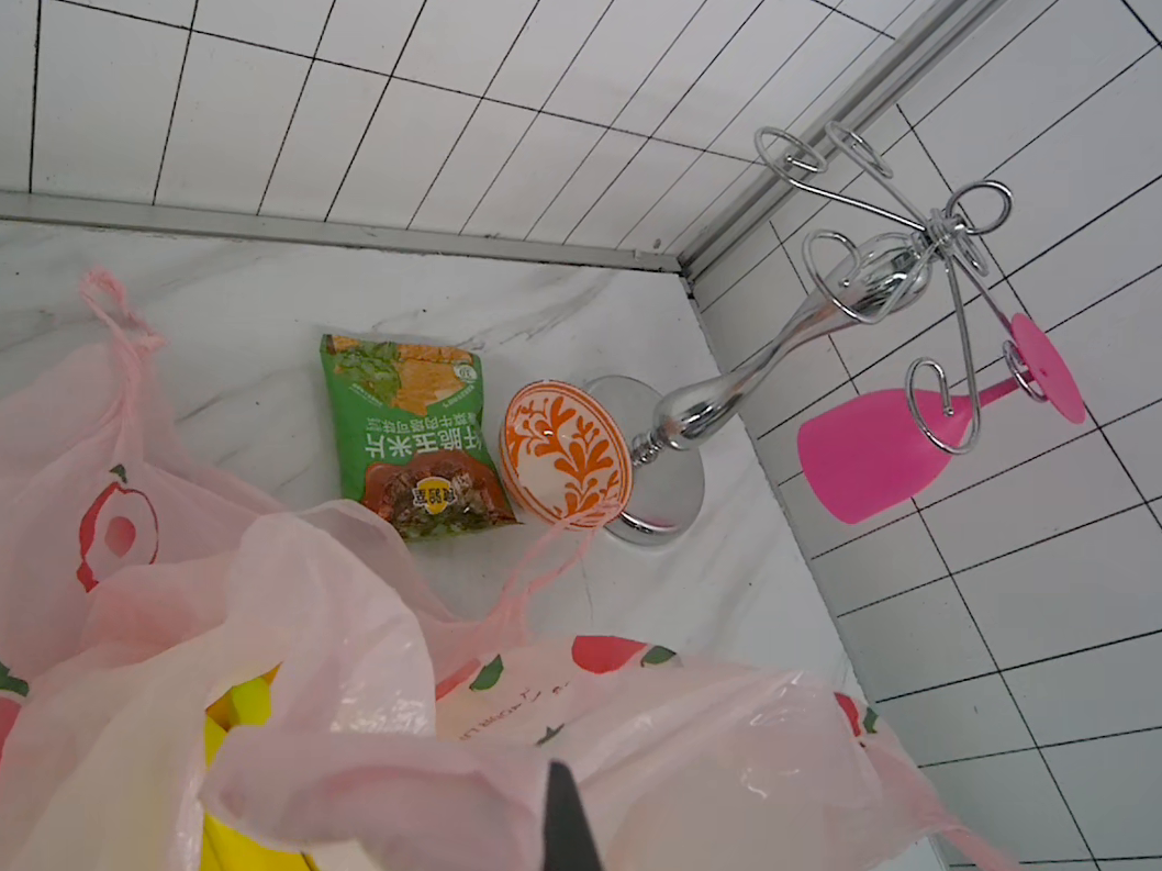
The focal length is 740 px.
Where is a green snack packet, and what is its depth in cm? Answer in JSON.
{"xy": [409, 435], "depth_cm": 52.0}
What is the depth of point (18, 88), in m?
0.456
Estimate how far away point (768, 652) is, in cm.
64.5
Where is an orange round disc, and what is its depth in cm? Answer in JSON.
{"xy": [566, 454], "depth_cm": 59.6}
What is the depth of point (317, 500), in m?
0.489
